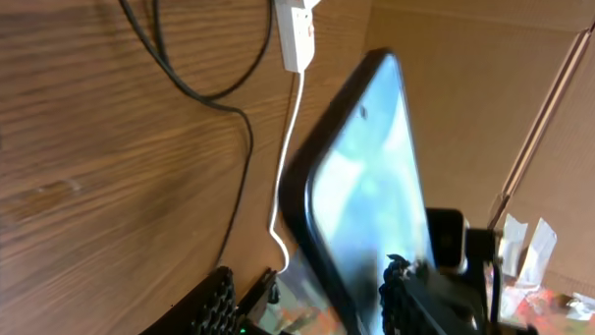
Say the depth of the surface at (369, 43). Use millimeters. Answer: around 813 millimeters
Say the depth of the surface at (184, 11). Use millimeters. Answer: around 276 millimeters
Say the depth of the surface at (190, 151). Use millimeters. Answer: around 338 millimeters
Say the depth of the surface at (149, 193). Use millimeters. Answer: around 303 millimeters
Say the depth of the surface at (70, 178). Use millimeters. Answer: around 228 millimeters
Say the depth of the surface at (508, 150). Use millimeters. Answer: around 762 millimeters
